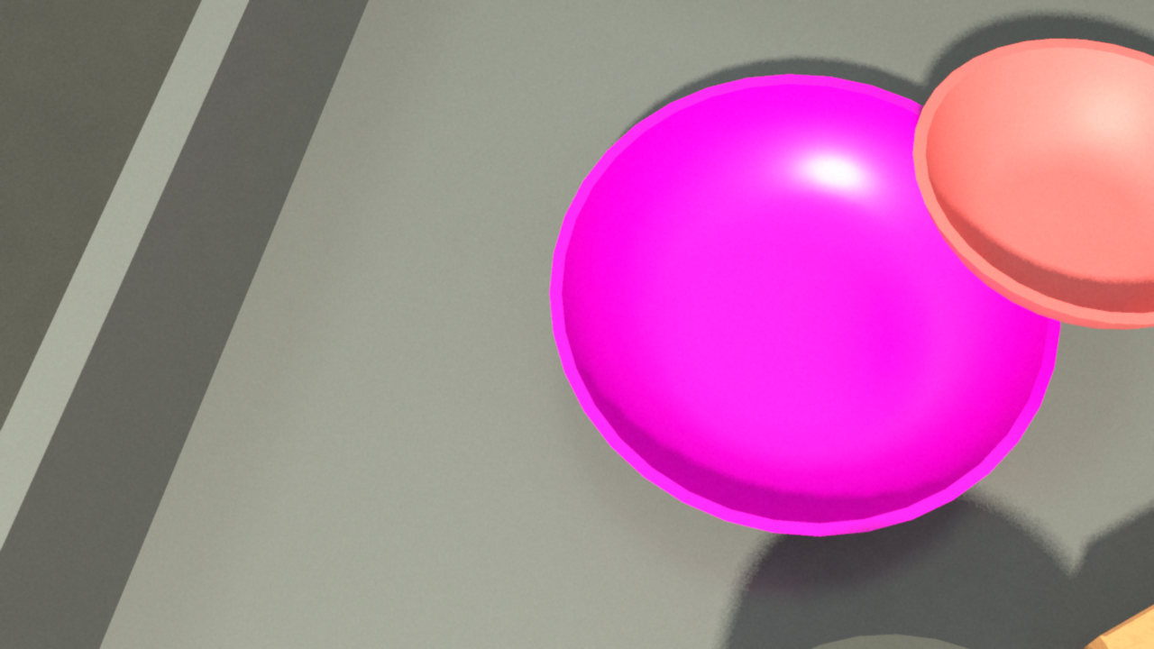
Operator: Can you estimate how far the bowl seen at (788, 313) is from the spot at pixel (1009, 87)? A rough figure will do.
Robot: Approx. 3 inches.
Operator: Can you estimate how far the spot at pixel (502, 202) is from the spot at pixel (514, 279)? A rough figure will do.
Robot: Approx. 1 inch.
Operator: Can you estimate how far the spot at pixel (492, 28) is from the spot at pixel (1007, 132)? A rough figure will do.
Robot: Approx. 6 inches.
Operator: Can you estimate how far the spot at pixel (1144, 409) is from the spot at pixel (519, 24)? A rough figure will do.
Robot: Approx. 8 inches.
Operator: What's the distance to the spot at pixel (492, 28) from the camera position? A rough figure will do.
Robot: Approx. 18 inches.
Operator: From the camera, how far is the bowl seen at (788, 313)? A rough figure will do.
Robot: Approx. 16 inches.
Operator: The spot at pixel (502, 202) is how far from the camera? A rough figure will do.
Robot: Approx. 17 inches.
